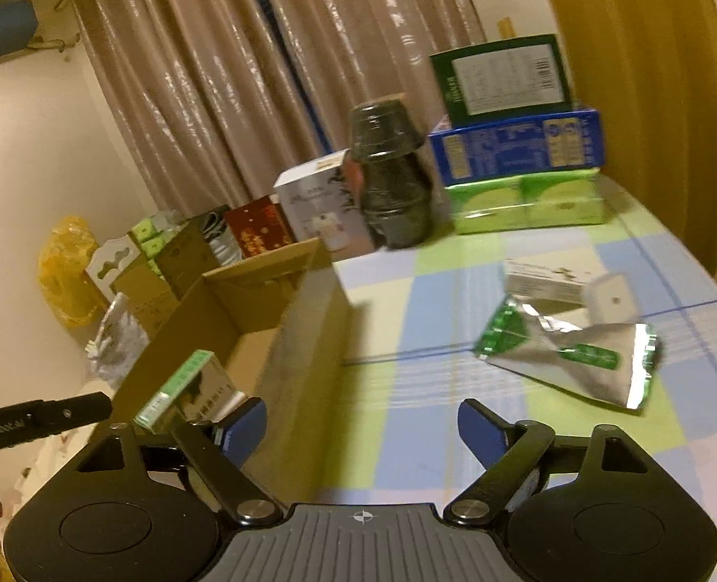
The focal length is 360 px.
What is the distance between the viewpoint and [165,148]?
1.66 m

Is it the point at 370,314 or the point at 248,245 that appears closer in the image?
the point at 370,314

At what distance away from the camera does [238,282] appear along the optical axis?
53.7 centimetres

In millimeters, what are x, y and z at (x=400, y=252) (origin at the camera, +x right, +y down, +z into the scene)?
(74, -69, 650)

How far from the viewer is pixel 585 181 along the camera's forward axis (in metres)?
0.47

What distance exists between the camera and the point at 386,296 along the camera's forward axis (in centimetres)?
55.3

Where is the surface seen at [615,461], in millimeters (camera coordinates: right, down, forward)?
(63, 40, 65)

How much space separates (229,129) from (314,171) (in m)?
1.18

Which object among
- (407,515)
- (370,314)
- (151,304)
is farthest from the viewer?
(151,304)

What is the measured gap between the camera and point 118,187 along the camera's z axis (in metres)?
1.71

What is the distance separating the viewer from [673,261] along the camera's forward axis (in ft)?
1.21

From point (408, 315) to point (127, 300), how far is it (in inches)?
40.43

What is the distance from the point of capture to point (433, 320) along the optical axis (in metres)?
0.47

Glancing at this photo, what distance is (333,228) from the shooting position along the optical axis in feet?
2.18

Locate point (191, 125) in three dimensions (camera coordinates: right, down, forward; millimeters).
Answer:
(-807, -817, 1515)

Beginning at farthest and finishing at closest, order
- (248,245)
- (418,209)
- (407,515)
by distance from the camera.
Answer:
(248,245) > (418,209) > (407,515)

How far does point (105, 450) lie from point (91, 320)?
1.65m

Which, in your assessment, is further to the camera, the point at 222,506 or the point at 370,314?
the point at 370,314

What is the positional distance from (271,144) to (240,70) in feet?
1.30

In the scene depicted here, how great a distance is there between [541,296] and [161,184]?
2002 millimetres

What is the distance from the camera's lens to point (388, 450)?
0.33 meters

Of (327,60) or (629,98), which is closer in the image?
(629,98)

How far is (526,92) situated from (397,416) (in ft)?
1.58
